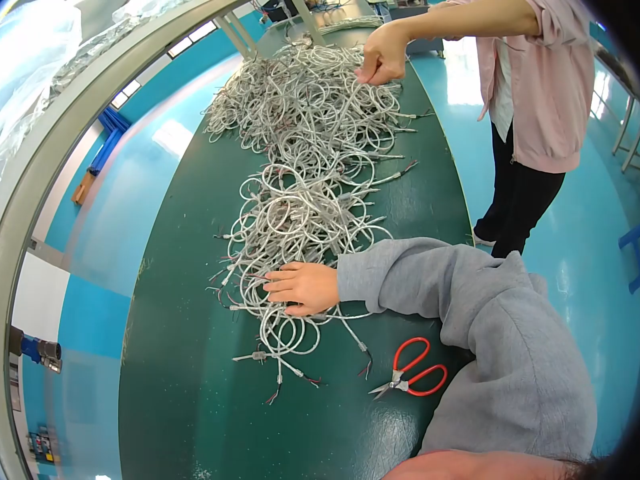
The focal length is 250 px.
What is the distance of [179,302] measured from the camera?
1.867ft

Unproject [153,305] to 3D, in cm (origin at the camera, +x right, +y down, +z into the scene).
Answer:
(-50.8, 20.0, 60.8)

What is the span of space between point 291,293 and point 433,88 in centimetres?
182.7

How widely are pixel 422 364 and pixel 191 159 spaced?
1.050 meters

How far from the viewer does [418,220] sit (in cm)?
43.6

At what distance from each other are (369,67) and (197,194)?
679mm

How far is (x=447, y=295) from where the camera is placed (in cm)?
31.0

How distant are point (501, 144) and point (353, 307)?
65.4 centimetres

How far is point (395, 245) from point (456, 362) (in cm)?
21.6

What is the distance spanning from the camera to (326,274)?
15.37 inches

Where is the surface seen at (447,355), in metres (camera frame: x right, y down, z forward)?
(0.206, 0.179, 0.320)

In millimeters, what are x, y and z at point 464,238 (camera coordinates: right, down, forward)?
(266, -5, 394)

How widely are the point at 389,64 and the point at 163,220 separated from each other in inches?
33.72

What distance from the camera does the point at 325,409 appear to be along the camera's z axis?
35.0 centimetres

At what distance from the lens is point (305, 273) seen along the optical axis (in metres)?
0.395

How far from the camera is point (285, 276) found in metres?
0.421

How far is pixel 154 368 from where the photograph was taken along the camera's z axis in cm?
50.1

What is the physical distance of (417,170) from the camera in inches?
19.07
